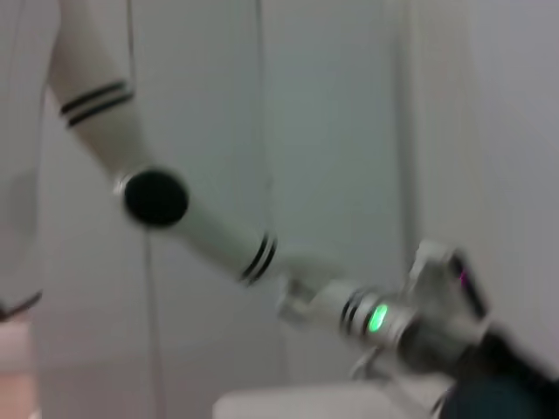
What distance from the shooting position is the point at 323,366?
1.54 meters

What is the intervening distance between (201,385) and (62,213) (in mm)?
642

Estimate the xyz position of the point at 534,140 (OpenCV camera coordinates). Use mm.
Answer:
(406, -114, 871)

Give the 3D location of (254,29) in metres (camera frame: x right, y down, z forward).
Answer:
(-0.085, -0.503, 1.471)

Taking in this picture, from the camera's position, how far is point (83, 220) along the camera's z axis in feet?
5.01

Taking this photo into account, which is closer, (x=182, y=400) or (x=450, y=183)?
(x=450, y=183)

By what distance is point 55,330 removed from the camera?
60.50 inches

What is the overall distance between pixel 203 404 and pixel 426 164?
94.8cm

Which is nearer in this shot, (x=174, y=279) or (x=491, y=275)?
(x=491, y=275)

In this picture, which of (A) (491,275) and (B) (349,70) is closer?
(A) (491,275)

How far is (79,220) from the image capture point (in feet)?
5.01

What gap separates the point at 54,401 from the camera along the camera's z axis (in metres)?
1.55

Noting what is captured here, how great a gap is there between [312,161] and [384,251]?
32.6cm

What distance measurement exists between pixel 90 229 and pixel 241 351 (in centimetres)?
56.4

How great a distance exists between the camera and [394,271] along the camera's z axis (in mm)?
1480

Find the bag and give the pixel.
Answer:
(502, 394)

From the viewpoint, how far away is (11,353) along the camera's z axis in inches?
107.23

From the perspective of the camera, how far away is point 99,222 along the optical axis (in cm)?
152.9
